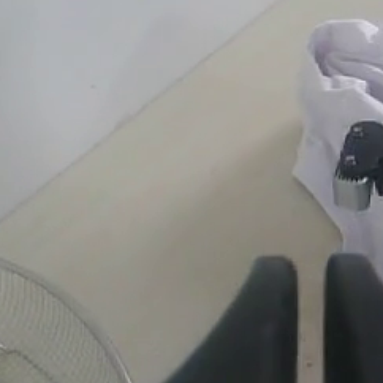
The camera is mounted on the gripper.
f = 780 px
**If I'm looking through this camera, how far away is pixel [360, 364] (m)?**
Somewhere near 0.080 m.

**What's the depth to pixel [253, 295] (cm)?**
About 9.8 cm from the camera.

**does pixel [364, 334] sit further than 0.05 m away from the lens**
Yep.

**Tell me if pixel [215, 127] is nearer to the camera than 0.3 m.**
Nope.

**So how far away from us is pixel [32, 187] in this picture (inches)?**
Depth: 31.0 in.

